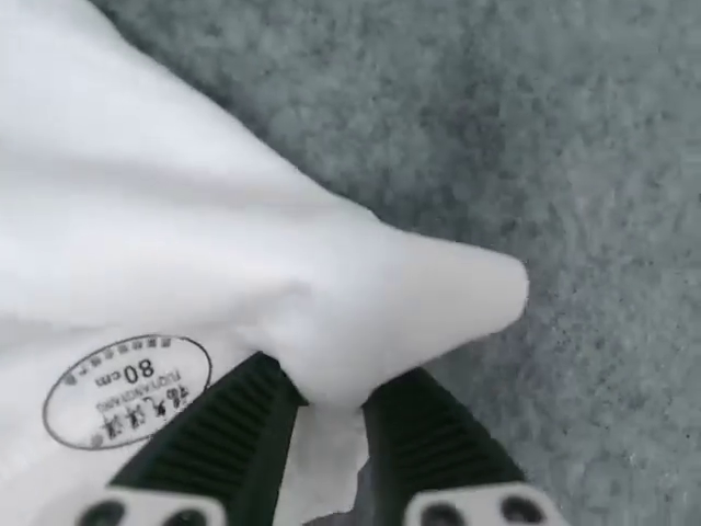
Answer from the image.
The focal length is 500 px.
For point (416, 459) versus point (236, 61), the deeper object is point (236, 61).
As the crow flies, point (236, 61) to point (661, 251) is 0.149 meters.
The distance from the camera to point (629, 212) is 0.163 meters.
